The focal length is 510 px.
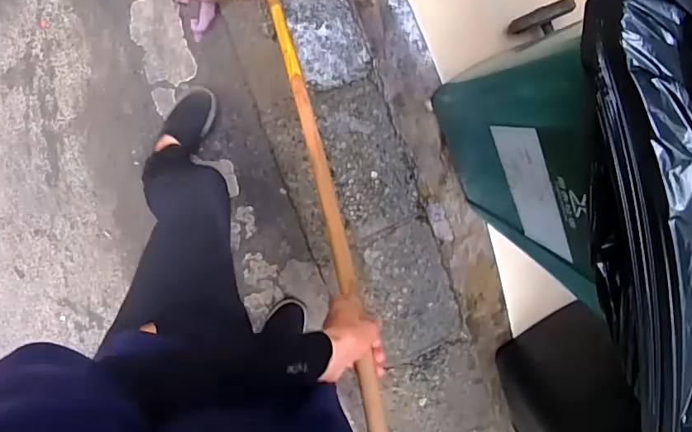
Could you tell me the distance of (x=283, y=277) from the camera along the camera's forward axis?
51.27 inches

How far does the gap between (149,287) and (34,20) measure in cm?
99.5

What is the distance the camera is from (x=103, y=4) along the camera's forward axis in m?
1.137

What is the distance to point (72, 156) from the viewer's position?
1.177 meters

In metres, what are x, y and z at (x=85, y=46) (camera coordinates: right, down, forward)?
(-0.662, -0.442, 1.137)

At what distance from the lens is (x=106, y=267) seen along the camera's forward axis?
1.222 m

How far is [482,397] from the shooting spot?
1.436m

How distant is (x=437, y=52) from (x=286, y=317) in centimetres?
74.9

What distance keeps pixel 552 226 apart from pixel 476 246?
58.8cm

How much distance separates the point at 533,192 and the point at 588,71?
16.25 inches

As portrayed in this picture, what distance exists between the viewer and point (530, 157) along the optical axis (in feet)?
2.346

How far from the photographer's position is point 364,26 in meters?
1.148

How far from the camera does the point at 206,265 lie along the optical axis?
649mm

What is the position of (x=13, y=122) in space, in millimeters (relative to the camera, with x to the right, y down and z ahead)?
(-882, -247, 1133)

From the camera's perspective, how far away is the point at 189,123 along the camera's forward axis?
1120 mm

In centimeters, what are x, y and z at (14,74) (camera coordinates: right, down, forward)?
(-88.2, -38.1, 111.9)
